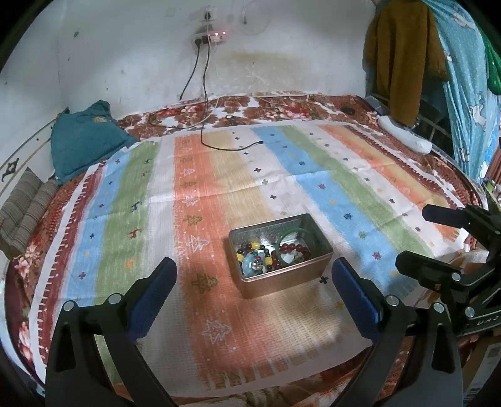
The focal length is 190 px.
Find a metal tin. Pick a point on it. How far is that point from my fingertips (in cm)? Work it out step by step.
Where the fingertips would meet: pixel (253, 256), depth ≈ 13.1 cm
Metal tin: pixel (266, 234), depth ≈ 32.8 cm
Forward = object depth − fingertip depth = 32.8 − 13.1 = 19.7 cm
Right of the fingertips ≈ 2.2 cm
Down from the fingertips ≈ 1.2 cm
Total distance = √(forward² + right² + down²) = √(19.7² + 2.2² + 1.2²) = 19.9 cm
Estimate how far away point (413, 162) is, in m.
0.661
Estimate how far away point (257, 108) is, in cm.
93.6
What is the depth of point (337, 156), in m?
0.630
